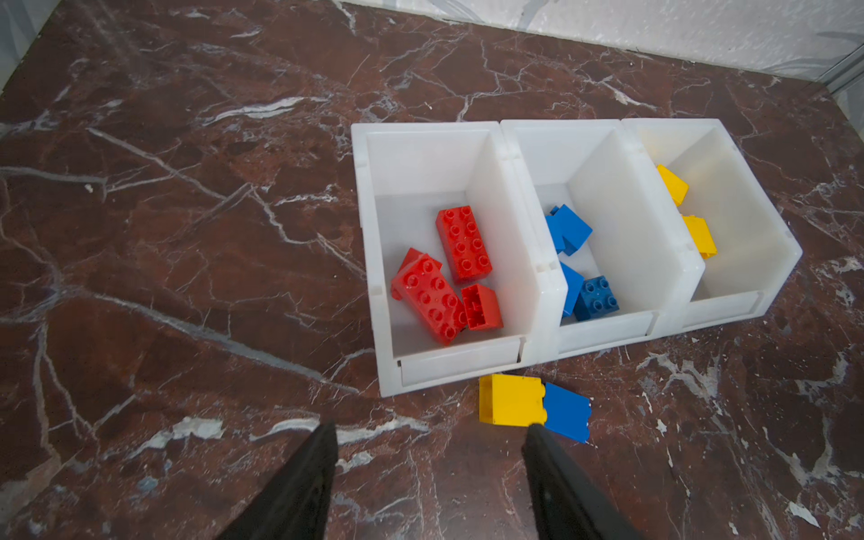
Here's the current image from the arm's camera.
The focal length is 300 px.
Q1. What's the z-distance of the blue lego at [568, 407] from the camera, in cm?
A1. 24.1 cm

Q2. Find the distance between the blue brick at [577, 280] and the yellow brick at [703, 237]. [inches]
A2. 6.3 in

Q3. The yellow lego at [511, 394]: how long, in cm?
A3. 4.7 cm

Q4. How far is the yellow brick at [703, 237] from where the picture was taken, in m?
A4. 0.306 m

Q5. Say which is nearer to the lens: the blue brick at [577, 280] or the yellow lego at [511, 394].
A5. The yellow lego

